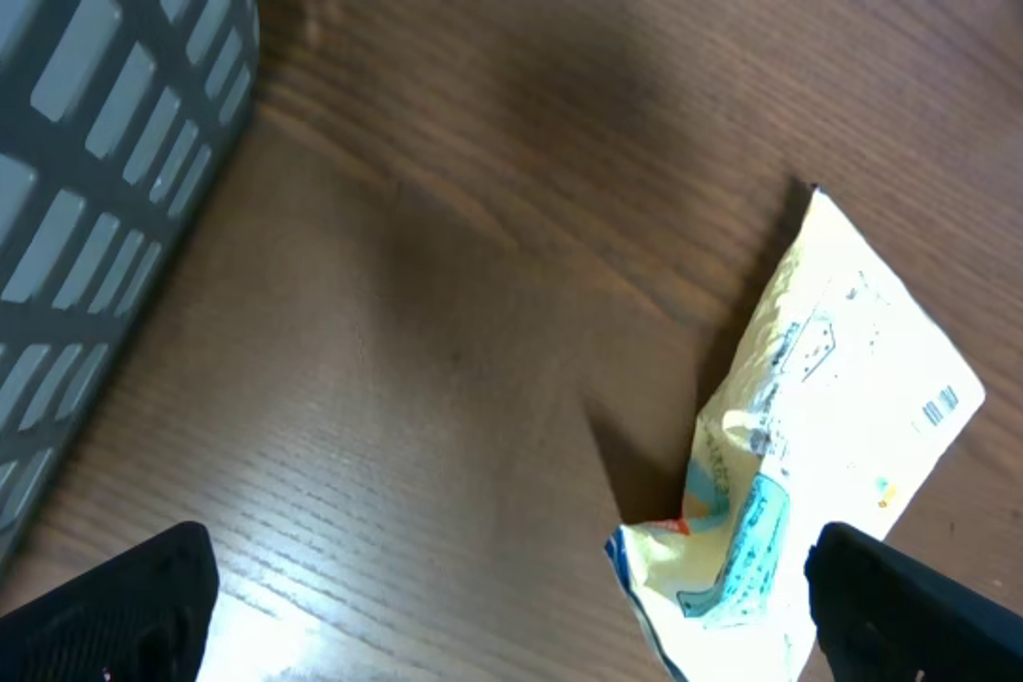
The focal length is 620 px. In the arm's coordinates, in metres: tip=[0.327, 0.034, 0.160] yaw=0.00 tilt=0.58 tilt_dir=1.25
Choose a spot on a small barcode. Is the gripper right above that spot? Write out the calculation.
Small barcode: pixel (942, 406)
Where the gripper would land: (424, 456)
Error right in the picture ≈ 0.222 m
Error up in the picture ≈ 0.022 m
Picture right, in the arm's axes = (cos(yaw), sin(yaw)) = (cos(0.00), sin(0.00)) = (1.000, 0.000)
Picture up, in the arm's axes = (-sin(yaw), cos(yaw)) = (0.000, 1.000)
Move = error right × picture right + error up × picture up = 0.222 × (1.000, 0.000) + 0.022 × (0.000, 1.000) = (0.222, 0.022) m
Goal = tip + move = (0.327, 0.034) + (0.222, 0.022) = (0.549, 0.056) m
Length of the move = √(0.222² + 0.022²) = 0.223 m
Lined up (within 0.02 m)? 0.223 ≥ 0.02, so no
